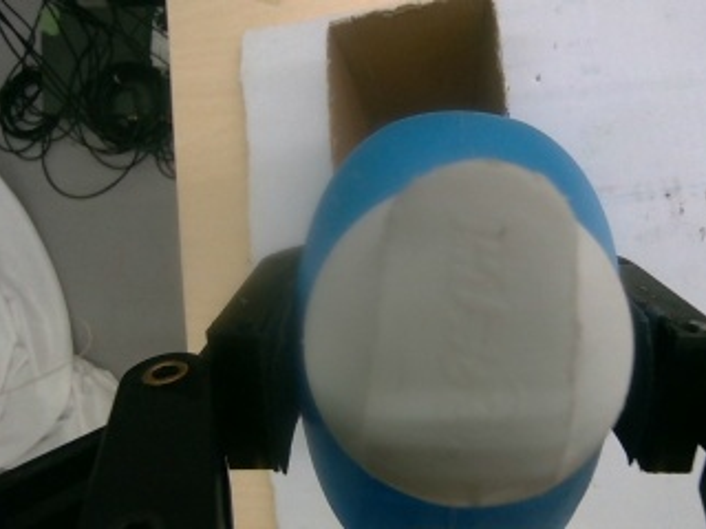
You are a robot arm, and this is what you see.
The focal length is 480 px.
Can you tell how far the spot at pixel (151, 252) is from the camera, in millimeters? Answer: 1225 millimeters.
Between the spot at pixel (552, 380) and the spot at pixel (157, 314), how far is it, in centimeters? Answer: 125.9 centimeters.
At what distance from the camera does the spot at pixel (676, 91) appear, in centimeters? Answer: 38.0 centimeters.
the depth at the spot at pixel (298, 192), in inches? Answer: 17.9 inches.
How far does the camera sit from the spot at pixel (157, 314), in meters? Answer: 1.211 meters.
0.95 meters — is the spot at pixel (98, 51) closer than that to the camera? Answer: No.
